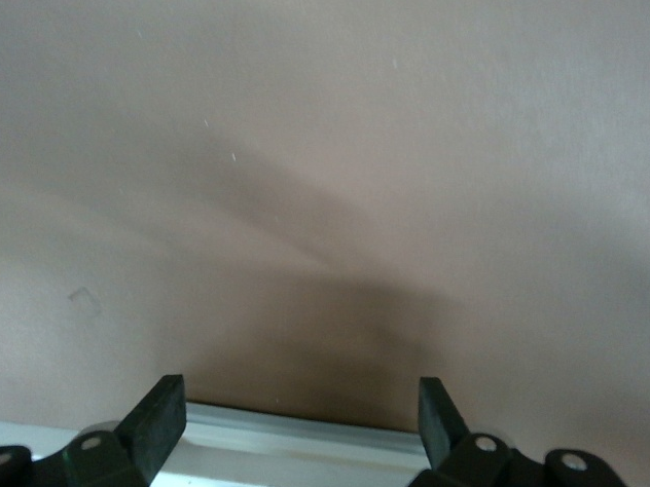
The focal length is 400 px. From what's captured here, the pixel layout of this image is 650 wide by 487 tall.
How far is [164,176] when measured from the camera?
0.259 m

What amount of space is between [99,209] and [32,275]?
89 millimetres

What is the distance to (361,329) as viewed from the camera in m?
0.289

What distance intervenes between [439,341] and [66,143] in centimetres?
28.6

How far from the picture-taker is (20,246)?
294 mm

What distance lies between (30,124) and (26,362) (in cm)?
21.0

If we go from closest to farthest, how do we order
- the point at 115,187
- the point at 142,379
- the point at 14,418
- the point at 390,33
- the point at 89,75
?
the point at 390,33 < the point at 89,75 < the point at 115,187 < the point at 142,379 < the point at 14,418

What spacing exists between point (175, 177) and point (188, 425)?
0.200 m

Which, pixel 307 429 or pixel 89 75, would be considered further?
pixel 307 429

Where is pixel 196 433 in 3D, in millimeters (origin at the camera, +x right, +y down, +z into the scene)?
(-103, 152, 316)

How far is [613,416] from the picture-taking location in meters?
0.295

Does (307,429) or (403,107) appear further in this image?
(307,429)

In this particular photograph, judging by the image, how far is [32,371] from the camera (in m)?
0.345

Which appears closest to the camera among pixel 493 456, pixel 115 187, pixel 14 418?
pixel 493 456

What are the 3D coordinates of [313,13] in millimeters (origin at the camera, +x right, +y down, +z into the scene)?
(-6, -122, 212)

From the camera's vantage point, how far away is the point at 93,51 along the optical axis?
233 millimetres

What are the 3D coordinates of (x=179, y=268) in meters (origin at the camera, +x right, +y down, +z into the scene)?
(-0.104, 0.018, 0.286)

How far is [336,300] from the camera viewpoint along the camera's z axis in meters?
0.281

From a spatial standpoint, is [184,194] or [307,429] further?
[307,429]

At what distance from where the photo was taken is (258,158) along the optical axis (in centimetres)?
24.7

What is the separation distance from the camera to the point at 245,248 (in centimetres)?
27.3

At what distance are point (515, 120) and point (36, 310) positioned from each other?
372mm

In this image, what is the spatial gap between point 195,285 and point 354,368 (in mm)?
134
